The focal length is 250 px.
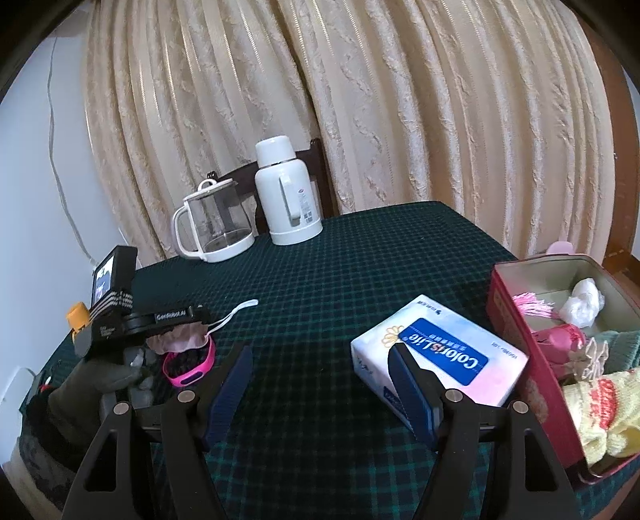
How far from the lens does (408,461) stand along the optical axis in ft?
0.45

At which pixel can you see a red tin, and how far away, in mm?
(516, 320), 160 mm

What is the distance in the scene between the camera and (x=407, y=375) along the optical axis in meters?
0.09

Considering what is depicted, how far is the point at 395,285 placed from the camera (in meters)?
0.33

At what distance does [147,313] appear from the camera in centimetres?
19.4

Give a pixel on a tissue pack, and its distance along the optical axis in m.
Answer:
[436, 356], 0.158 m

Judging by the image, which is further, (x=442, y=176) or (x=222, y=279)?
(x=442, y=176)

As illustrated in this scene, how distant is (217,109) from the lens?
599 mm

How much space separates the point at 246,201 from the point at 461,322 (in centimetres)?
79.1

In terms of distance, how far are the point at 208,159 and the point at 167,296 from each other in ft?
1.72

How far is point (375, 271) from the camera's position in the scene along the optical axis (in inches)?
14.67

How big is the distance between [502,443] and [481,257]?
1.167 ft

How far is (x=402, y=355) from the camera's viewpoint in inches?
3.87

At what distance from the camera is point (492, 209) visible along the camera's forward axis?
670mm

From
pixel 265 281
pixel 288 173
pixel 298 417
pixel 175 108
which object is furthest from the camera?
pixel 175 108

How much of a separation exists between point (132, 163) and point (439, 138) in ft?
3.34

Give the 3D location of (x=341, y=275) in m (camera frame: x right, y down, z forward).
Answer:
(0.032, -0.009, 0.386)

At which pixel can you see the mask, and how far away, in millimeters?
(180, 340), 294 millimeters

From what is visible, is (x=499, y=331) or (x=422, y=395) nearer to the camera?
(x=422, y=395)

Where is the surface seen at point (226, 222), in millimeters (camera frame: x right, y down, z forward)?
(-227, -142, 554)
